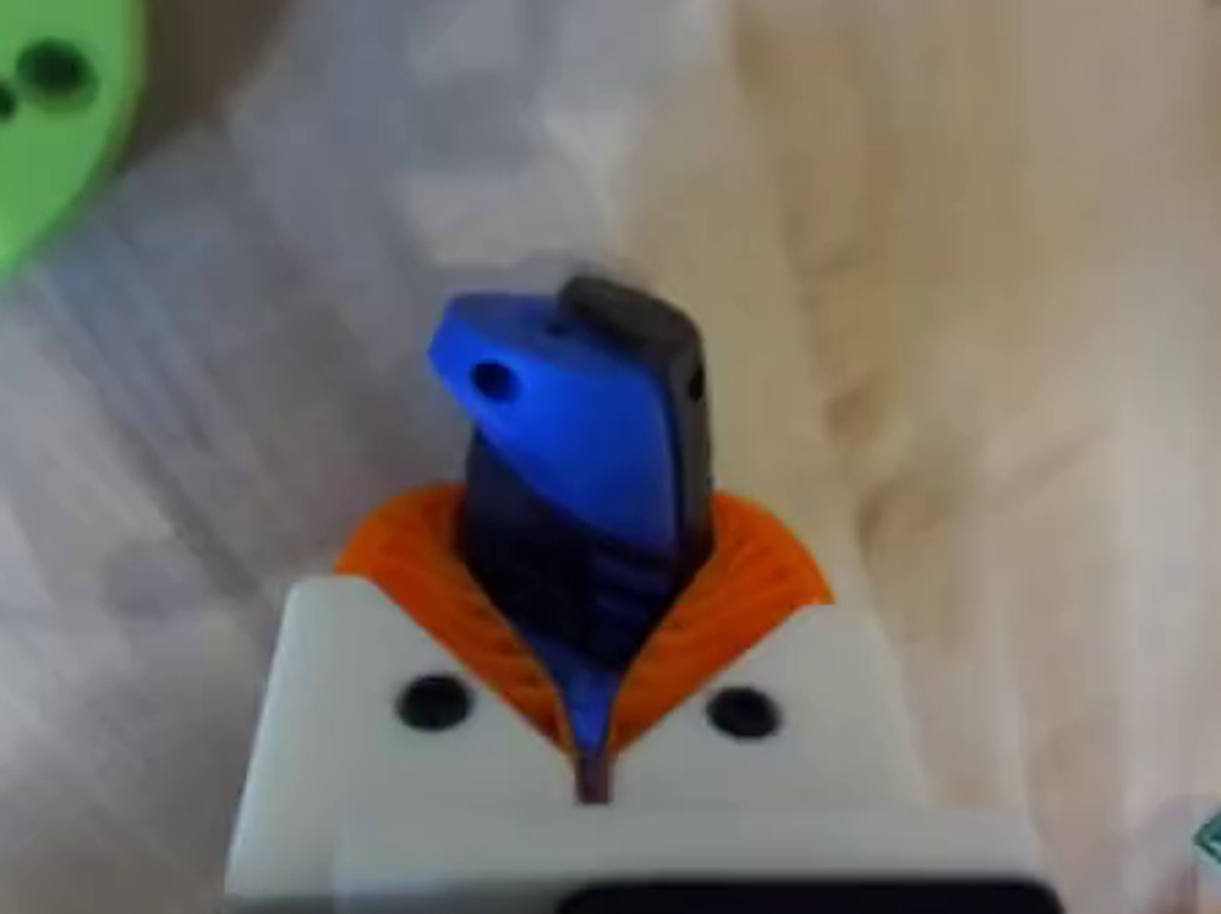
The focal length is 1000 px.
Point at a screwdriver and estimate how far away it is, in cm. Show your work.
Pixel: (576, 477)
Edge pixels: (464, 556), (711, 520)
Size in the image = √((711 - 464)² + (556 - 520)²) = 250 px
Real size ≈ 4.2 cm
Distance = focal length × real size / size in the image = 1000 × 4.2 / 250 = 16.8 cm
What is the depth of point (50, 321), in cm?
15.9
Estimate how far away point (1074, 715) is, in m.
0.35
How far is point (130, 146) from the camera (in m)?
0.15
